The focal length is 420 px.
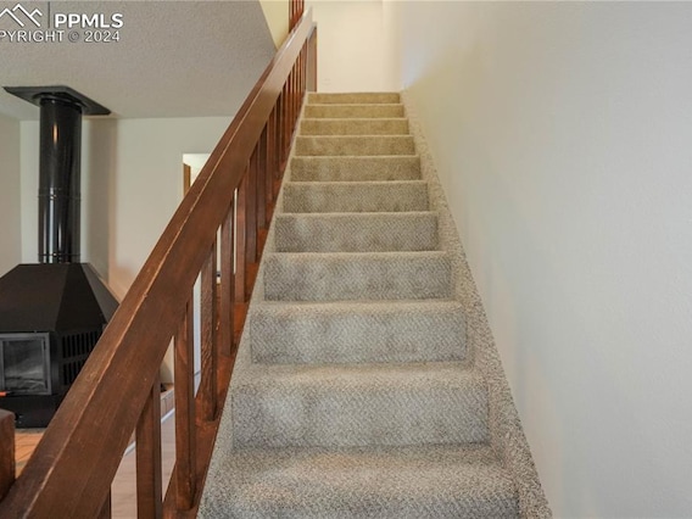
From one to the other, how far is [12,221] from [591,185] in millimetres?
4349

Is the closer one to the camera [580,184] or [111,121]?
[580,184]

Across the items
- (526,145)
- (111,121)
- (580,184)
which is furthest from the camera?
(111,121)

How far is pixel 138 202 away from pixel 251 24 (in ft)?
7.04

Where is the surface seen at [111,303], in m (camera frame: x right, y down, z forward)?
(-1.78, 0.34, 3.30)

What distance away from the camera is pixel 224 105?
11.3ft

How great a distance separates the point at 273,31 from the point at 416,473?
2375 mm

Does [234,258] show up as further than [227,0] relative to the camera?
No

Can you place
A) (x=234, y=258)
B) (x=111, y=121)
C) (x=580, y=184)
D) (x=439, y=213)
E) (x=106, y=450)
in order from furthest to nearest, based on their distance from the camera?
(x=111, y=121) → (x=439, y=213) → (x=234, y=258) → (x=580, y=184) → (x=106, y=450)

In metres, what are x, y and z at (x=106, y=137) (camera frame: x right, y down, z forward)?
(-2.08, -1.06, 3.77)

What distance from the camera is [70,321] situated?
297 centimetres

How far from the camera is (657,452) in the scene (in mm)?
614

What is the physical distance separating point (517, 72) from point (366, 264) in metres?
0.86

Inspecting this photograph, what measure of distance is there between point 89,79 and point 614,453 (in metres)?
3.36

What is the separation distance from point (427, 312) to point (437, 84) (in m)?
1.23

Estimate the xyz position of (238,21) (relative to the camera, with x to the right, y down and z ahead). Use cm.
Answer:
(-54, -120, 216)

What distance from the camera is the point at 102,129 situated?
3.77 metres

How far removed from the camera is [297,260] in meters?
1.69

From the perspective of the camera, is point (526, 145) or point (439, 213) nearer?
point (526, 145)

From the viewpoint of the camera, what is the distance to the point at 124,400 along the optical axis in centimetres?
66

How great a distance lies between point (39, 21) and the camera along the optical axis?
6.90ft

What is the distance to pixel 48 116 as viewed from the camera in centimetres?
314

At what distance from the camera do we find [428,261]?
1.68 m
